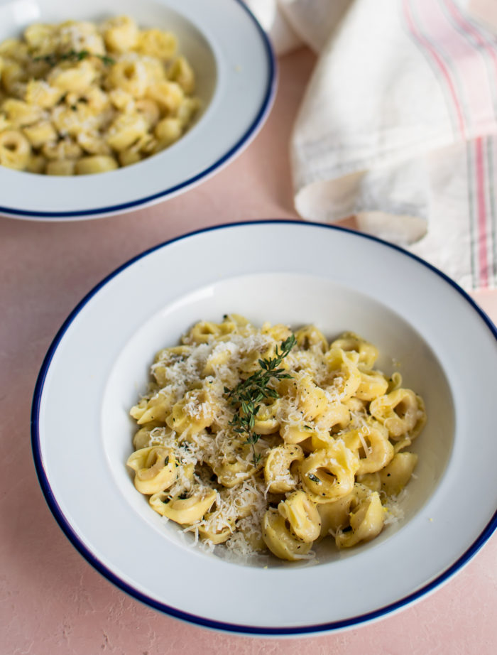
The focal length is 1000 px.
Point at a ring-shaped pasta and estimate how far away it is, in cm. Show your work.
Location: (184, 506)
Endpoints: (154, 509), (214, 501)
Span in pixels = √((214 − 154)² + (509 − 501)²) = 61 px
Actual span ≈ 2.9 cm
Depth = focal length × actual span / span in pixels = 1000 × 2.9 / 61 = 47.5 cm
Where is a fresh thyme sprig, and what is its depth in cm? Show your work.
Location: (257, 394)
Endpoints: (238, 434), (291, 334)
Span in pixels = √((291 − 238)² + (434 − 334)²) = 113 px
Actual span ≈ 5.5 cm
Depth = focal length × actual span / span in pixels = 1000 × 5.5 / 113 = 48.7 cm
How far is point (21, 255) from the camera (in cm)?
61.3
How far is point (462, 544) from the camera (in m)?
0.445
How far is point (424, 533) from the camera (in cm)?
45.3
